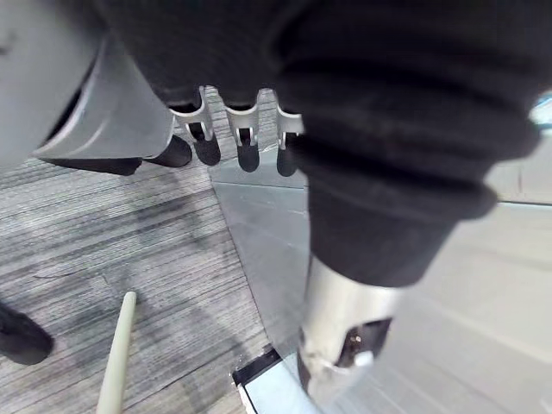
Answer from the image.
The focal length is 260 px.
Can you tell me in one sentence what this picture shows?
A close-up of black and silver robot parts, including a ribbed black sleeve, with a streaky grey surface and a pale rod below.

Please estimate how far the pale rod at column 116, row 353 lies from the floor at column 111, row 233. (Unit: meters) Roughly is fine. Just the number.
0.24

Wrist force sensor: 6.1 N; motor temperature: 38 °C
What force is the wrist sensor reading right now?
6.1 N

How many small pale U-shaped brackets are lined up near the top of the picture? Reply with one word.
Three

Work out how far the pale rod at column 116, row 353 is from the camera's viewpoint. (Unit: meters) Roughly is fine. Just the number.
0.39

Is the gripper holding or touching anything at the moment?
Nothing that can be seen

